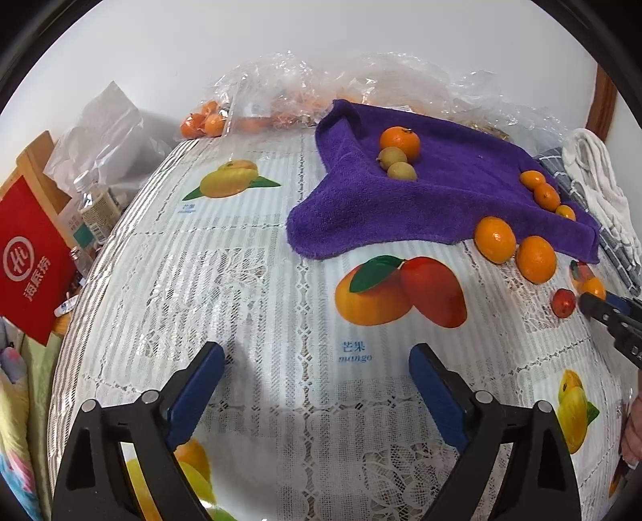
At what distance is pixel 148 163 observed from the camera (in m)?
0.33

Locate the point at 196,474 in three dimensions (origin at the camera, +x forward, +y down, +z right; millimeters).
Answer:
(72, 85, -53)

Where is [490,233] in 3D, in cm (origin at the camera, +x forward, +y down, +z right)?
(14.1, -3.2, 12.2)

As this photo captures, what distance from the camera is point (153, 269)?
5.64 inches

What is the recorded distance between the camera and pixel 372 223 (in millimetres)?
153

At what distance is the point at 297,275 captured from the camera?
14.3 cm

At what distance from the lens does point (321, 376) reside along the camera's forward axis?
0.357ft

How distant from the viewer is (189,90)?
31.1cm

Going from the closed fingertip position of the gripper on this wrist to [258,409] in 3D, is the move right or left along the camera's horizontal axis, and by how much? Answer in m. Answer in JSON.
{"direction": "left", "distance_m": 0.026}

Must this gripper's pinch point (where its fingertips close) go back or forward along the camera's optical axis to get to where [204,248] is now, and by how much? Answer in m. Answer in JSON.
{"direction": "forward", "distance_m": 0.024}

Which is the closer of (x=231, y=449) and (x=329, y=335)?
(x=231, y=449)

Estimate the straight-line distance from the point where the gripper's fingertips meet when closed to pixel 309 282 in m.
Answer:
0.03

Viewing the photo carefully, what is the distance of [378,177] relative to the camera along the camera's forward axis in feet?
0.46

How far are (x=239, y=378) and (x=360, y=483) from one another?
74 millimetres

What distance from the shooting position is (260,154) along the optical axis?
0.24m

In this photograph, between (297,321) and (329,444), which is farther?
(297,321)

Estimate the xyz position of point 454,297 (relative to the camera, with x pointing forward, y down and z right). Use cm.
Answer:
(13.6, 1.2, 8.4)

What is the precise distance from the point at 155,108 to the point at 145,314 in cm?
46.8

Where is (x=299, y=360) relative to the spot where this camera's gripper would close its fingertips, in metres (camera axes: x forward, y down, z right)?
(-0.017, 0.005, -0.008)

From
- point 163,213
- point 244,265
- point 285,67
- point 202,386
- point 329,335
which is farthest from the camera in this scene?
point 285,67

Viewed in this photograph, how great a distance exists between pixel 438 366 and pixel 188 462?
4.47 inches

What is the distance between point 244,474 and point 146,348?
85 millimetres

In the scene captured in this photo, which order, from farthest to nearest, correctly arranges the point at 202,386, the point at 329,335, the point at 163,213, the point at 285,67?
1. the point at 285,67
2. the point at 163,213
3. the point at 329,335
4. the point at 202,386

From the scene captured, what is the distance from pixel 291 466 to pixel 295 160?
0.804 feet

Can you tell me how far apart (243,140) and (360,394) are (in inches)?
11.50

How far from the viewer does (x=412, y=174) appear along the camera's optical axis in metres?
0.18

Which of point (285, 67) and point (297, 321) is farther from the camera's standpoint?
point (285, 67)
